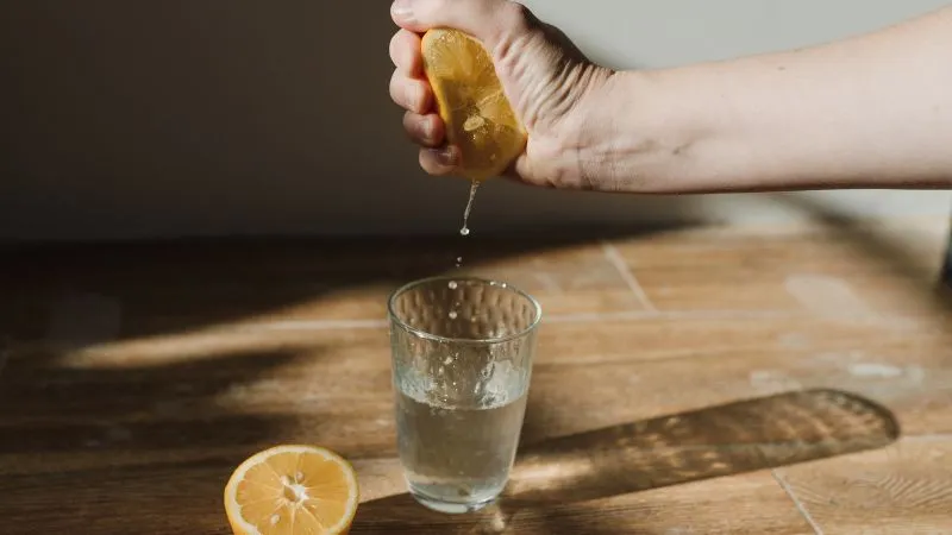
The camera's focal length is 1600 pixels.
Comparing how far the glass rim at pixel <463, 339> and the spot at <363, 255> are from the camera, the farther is the spot at <363, 255>.
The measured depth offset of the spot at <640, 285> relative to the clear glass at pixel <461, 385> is 29 centimeters.
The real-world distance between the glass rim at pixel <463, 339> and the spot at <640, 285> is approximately 31 centimeters.
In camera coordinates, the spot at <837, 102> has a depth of 79 centimeters.
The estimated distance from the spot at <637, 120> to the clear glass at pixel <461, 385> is 17 centimeters.
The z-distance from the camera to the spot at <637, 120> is 85 centimeters.
